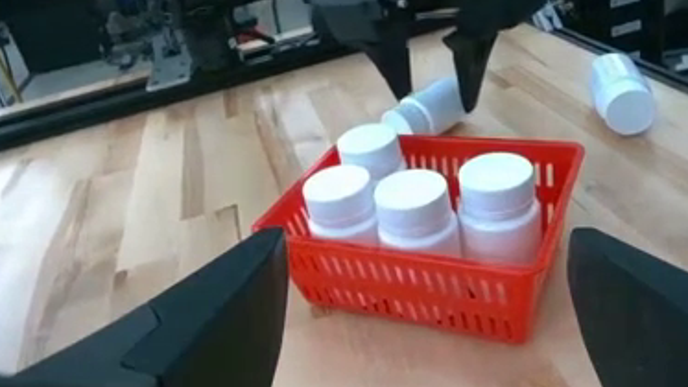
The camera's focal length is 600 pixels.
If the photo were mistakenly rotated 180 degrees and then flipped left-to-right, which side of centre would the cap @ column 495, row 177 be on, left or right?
Right.
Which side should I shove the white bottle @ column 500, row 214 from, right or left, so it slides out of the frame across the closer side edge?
Left.
